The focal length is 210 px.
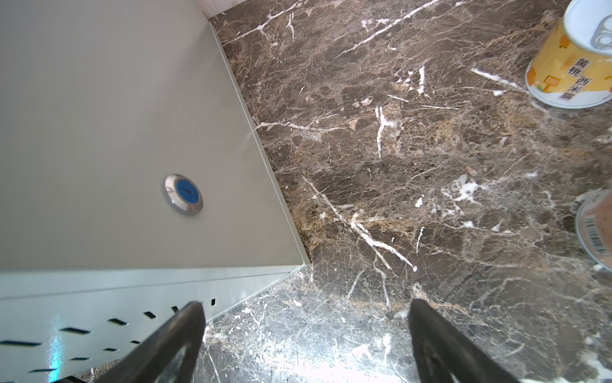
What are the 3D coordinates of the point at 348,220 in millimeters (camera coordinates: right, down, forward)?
(53, 35, 264)

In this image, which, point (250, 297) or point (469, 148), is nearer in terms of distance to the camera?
point (469, 148)

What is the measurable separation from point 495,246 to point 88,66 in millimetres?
337

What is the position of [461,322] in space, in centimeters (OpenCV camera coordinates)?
(14.6, 11.7, 20.1)

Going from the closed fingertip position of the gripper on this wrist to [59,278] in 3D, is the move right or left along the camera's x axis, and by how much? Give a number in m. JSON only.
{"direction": "left", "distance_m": 0.081}

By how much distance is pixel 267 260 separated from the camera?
0.595 feet

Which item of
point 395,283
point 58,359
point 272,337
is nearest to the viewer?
point 58,359

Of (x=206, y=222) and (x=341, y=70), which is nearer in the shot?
(x=206, y=222)

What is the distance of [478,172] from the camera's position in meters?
0.228

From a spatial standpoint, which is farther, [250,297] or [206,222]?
[250,297]

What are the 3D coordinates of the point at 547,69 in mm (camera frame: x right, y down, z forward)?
(233, -108, 206)

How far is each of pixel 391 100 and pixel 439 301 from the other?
0.228 metres

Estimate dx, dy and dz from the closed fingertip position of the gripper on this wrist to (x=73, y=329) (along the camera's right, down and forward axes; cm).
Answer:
(-11.8, 1.7, 1.5)

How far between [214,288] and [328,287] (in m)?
0.137

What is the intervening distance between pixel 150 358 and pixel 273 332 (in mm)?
227

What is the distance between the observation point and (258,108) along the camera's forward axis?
1.223ft

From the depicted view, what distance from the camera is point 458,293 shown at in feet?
0.679

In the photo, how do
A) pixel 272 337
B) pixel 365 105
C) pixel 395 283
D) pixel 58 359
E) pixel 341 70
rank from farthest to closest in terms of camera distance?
pixel 341 70
pixel 365 105
pixel 272 337
pixel 395 283
pixel 58 359

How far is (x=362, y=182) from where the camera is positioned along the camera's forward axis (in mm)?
271

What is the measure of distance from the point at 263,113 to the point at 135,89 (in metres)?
0.234

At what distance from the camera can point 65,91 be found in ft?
0.329

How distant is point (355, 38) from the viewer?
337 mm

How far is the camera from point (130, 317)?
0.133 m

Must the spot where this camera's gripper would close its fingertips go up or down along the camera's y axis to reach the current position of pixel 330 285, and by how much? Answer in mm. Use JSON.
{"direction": "down", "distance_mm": 55}

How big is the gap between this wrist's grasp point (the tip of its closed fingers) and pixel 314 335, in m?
0.183

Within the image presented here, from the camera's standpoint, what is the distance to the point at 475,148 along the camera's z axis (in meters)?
0.235

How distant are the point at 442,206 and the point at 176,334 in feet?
0.823
